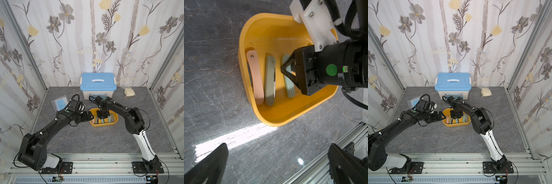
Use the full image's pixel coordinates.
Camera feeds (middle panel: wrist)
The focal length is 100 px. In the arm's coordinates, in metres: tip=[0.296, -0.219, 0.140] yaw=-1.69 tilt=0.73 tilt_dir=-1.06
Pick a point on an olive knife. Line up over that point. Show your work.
Olive knife: at (269, 78)
Where the gripper would land: (236, 115)
Offset right in the image: about 0.064 m
Offset up in the image: about 0.066 m
Image right, in the arm's axes = (cos(yaw), sin(yaw)) = (cos(-1.69), sin(-1.69)) = (-0.119, -0.993)
Image up, in the arm's axes = (-sin(yaw), cos(yaw)) = (0.993, -0.119)
Move = offset right * image right + offset up * image up = 0.064 * (-0.119, -0.993) + 0.066 * (0.993, -0.119) = (0.058, -0.071) m
New position = tip + move = (0.296, -0.219) + (0.058, -0.071) = (0.354, -0.290) m
Distance to move = sqrt(0.058^2 + (-0.071)^2) = 0.092 m
Lined up before moving (within 0.02 m)? 0.092 >= 0.02, so no
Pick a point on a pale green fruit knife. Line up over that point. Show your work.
Pale green fruit knife: at (290, 89)
Where the gripper would land: (236, 115)
Offset right in the image: about 0.123 m
Offset up in the image: about 0.042 m
Image right, in the arm's axes = (cos(yaw), sin(yaw)) = (cos(-1.69), sin(-1.69)) = (-0.119, -0.993)
Image up, in the arm's axes = (-sin(yaw), cos(yaw)) = (0.993, -0.119)
Move = offset right * image right + offset up * image up = 0.123 * (-0.119, -0.993) + 0.042 * (0.993, -0.119) = (0.027, -0.127) m
New position = tip + move = (0.296, -0.219) + (0.027, -0.127) = (0.323, -0.346) m
Distance to move = sqrt(0.027^2 + (-0.127)^2) = 0.130 m
Lined up before moving (within 0.02 m)? 0.130 >= 0.02, so no
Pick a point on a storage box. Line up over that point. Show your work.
Storage box: at (270, 30)
Where the gripper would land: (236, 115)
Offset right in the image: about 0.056 m
Offset up in the image: about 0.148 m
Image right, in the arm's axes = (cos(yaw), sin(yaw)) = (cos(-1.69), sin(-1.69)) = (-0.119, -0.993)
Image up, in the arm's axes = (-sin(yaw), cos(yaw)) = (0.993, -0.119)
Move = offset right * image right + offset up * image up = 0.056 * (-0.119, -0.993) + 0.148 * (0.993, -0.119) = (0.140, -0.073) m
New position = tip + move = (0.296, -0.219) + (0.140, -0.073) = (0.436, -0.292) m
Distance to move = sqrt(0.140^2 + (-0.073)^2) = 0.158 m
Lined up before moving (within 0.02 m)? 0.158 >= 0.02, so no
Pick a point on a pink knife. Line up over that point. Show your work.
Pink knife: at (255, 76)
Where the gripper would land: (236, 115)
Offset right in the image: about 0.033 m
Offset up in the image: about 0.068 m
Image right, in the arm's axes = (cos(yaw), sin(yaw)) = (cos(-1.69), sin(-1.69)) = (-0.119, -0.993)
Image up, in the arm's axes = (-sin(yaw), cos(yaw)) = (0.993, -0.119)
Move = offset right * image right + offset up * image up = 0.033 * (-0.119, -0.993) + 0.068 * (0.993, -0.119) = (0.064, -0.041) m
New position = tip + move = (0.296, -0.219) + (0.064, -0.041) = (0.360, -0.260) m
Distance to move = sqrt(0.064^2 + (-0.041)^2) = 0.076 m
Lined up before moving (within 0.02 m)? 0.076 >= 0.02, so no
